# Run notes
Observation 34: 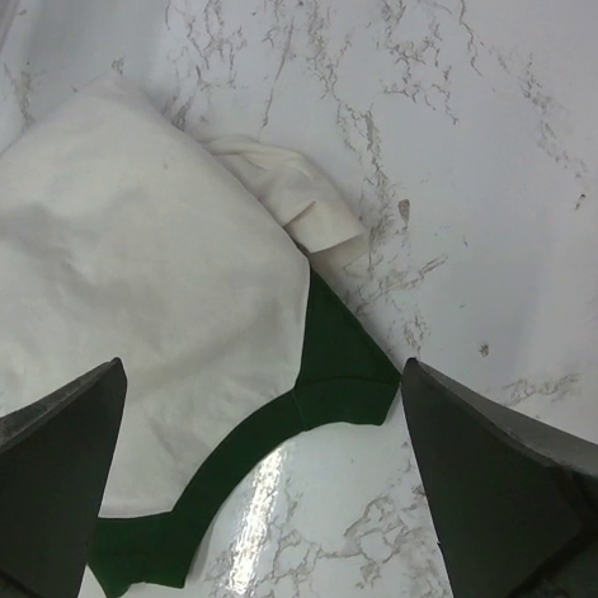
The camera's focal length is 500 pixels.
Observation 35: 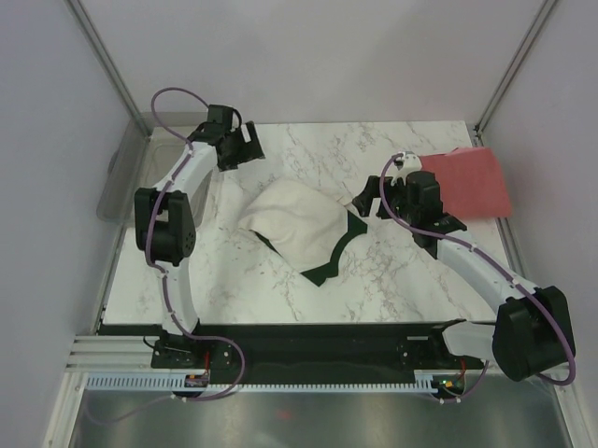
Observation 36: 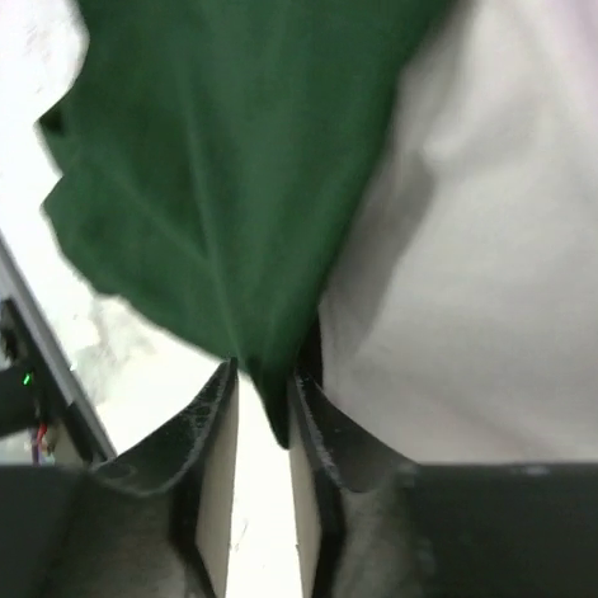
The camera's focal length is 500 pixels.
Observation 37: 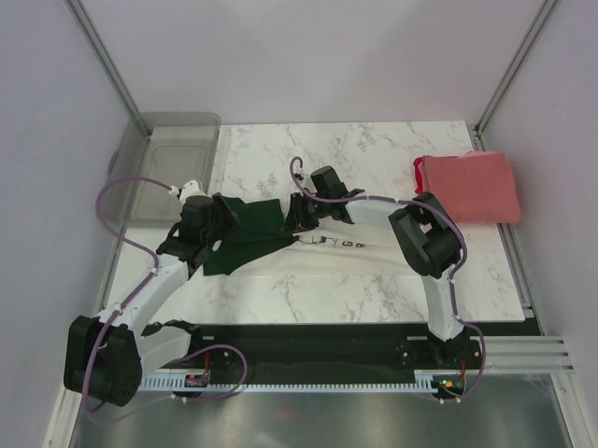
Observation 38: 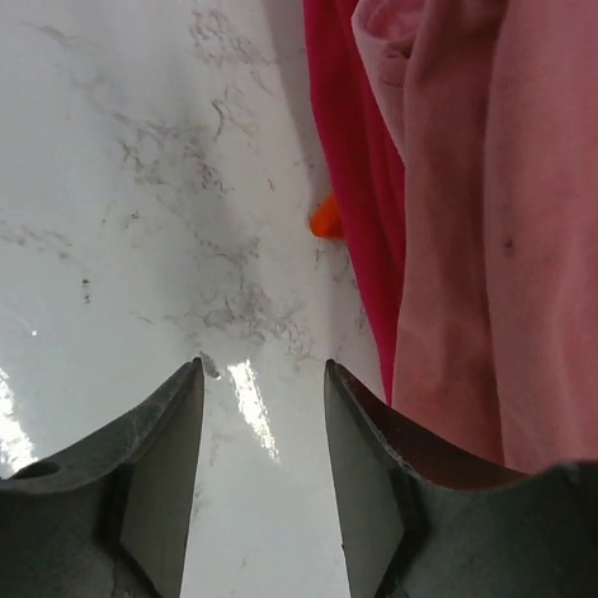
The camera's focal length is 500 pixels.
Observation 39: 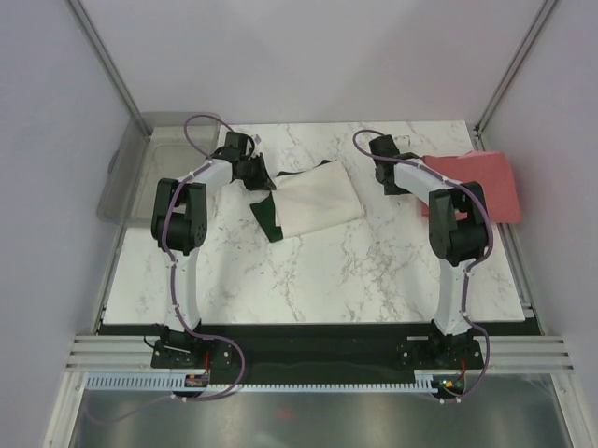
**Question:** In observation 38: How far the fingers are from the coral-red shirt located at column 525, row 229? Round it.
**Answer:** 3 inches

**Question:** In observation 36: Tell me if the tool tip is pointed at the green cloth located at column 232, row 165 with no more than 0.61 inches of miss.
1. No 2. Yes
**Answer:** 1.

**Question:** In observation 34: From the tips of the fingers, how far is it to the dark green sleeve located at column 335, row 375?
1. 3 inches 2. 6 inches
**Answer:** 2.

